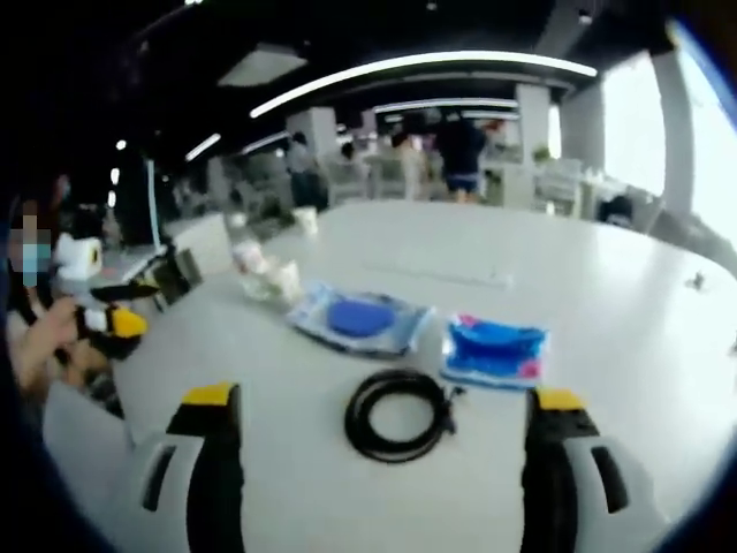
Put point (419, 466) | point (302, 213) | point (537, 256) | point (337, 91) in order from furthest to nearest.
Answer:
point (337, 91) > point (302, 213) > point (537, 256) > point (419, 466)

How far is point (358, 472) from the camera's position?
7.05 inches

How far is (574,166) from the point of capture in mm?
1972

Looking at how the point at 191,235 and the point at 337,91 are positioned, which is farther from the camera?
the point at 337,91

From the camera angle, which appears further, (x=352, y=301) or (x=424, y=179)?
(x=424, y=179)

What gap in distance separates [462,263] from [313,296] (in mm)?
311

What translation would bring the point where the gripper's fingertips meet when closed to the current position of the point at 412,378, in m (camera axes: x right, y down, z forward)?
(0.027, 0.056, 0.134)

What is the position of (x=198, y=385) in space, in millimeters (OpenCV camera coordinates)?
(-275, 160, 272)

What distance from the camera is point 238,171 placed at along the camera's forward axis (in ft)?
13.766

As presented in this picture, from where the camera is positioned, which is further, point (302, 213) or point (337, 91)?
point (337, 91)

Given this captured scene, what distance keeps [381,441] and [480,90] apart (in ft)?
20.226

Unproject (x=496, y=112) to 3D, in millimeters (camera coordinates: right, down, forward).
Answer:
(2631, -3767, 4052)

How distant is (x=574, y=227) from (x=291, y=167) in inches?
143.60

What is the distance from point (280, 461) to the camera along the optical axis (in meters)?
0.188

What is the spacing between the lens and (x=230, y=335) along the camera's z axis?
0.371 metres

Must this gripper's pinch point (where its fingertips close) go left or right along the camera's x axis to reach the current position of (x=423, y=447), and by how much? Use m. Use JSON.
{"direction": "right", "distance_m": 0.030}

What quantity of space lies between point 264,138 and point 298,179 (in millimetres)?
2040

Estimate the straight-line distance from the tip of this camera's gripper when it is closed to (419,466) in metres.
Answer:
0.133

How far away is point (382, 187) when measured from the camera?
2.706 metres

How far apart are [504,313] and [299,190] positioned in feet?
12.156

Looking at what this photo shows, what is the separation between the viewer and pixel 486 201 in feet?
9.073

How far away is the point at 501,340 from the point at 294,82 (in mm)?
4628

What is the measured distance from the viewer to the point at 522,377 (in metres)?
0.240

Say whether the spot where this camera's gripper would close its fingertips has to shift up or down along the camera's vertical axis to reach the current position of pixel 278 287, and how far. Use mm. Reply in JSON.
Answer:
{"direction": "up", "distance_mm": 43}

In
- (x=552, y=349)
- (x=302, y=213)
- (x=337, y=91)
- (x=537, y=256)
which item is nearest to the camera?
(x=552, y=349)

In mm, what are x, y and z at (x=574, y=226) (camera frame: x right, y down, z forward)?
(689, -192, 648)

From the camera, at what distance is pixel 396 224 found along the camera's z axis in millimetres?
770
